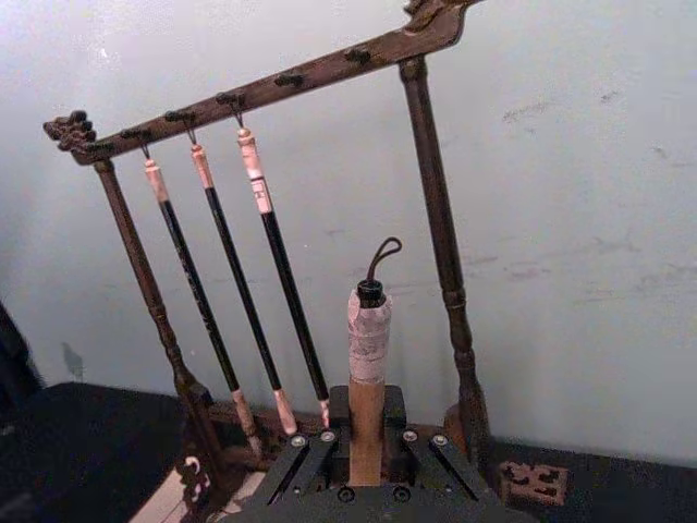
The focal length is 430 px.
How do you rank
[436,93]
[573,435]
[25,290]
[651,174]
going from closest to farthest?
[651,174], [436,93], [573,435], [25,290]

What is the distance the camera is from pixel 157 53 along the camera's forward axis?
1.345 ft

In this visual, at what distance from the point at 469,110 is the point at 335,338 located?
0.259m

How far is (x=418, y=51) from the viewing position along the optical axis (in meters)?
0.202

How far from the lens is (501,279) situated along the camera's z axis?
0.344 m

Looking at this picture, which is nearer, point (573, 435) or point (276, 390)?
point (276, 390)

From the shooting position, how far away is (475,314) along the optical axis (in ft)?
1.206

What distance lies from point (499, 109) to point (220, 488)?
404 mm

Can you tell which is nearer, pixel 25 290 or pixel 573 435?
pixel 573 435

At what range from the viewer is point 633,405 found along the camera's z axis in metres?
0.336

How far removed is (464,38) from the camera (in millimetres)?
289

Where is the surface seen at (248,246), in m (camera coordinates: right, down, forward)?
(-0.103, -0.016, 0.457)

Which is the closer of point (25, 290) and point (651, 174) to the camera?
point (651, 174)

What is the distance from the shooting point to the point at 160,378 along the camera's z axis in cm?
65.0

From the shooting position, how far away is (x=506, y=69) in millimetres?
285

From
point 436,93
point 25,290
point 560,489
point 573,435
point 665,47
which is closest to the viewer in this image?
point 665,47

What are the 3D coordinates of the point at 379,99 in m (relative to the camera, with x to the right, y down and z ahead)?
(0.026, -0.126, 0.331)

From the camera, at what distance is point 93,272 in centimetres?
61.9

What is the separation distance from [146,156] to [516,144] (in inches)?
10.03

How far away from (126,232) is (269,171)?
0.450 ft

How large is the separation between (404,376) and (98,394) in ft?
1.847

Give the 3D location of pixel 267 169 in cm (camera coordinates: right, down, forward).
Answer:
(-7.5, -8.8, 40.6)

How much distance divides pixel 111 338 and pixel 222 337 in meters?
0.254
